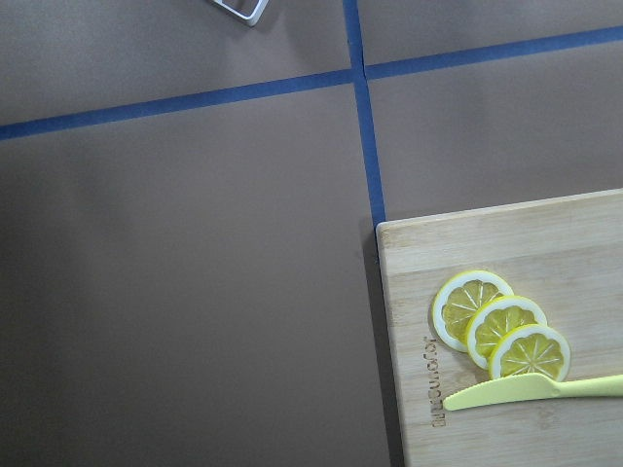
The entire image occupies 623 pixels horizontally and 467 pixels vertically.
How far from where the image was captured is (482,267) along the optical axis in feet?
1.035

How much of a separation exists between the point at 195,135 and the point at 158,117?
2.9 centimetres

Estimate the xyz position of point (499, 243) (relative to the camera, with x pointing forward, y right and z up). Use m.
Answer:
(0.314, 0.130, -0.005)

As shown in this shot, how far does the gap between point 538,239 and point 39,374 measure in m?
0.379

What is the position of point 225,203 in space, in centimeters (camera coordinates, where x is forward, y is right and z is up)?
(32.8, -6.3, 2.3)

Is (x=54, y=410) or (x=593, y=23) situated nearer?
(x=593, y=23)

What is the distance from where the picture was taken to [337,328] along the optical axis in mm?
337

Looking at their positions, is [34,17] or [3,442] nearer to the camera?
[34,17]

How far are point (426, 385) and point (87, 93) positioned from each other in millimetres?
320

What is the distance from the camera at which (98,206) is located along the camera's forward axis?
1.079 ft

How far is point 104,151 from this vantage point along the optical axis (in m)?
0.325

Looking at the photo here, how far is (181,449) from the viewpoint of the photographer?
0.347 metres

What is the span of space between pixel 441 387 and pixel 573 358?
0.096 metres

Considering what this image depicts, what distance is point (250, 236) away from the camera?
13.01 inches

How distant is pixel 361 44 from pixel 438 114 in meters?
0.073

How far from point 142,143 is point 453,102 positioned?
0.222m

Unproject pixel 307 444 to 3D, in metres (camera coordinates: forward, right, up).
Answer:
(0.346, -0.004, -0.159)

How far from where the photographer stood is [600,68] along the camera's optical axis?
1.032 ft

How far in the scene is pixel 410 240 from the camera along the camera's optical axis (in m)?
0.315

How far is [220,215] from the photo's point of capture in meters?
0.329

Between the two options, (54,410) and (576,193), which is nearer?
(576,193)
